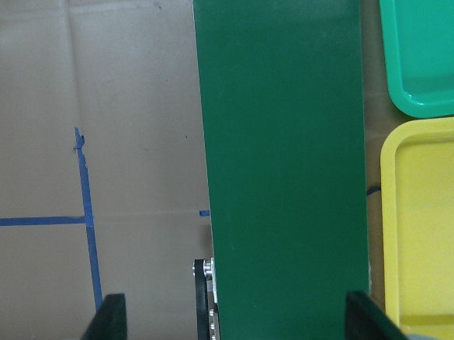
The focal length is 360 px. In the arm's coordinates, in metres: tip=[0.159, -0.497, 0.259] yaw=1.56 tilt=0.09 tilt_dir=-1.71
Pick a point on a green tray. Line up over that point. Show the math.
Green tray: at (417, 11)
Where the gripper would land: (237, 214)
Gap right in the image ≈ 0.190 m
Gap up in the image ≈ 0.206 m
Image right, in the arm's axes = (cos(yaw), sin(yaw)) = (cos(1.56), sin(1.56)) = (0.011, 1.000)
Image up, in the arm's axes = (-sin(yaw), cos(yaw)) = (-1.000, 0.011)
Move = gap right × image right + gap up × image up = 0.190 × (0.011, 1.000) + 0.206 × (-1.000, 0.011) = (-0.204, 0.192) m
Target = tip + move = (0.159, -0.497) + (-0.204, 0.192) = (-0.045, -0.305) m
Length of the move = √((-0.204)² + 0.192²) = 0.280 m
Lined up already (within 0.02 m)? 0.280 ≥ 0.02, so no
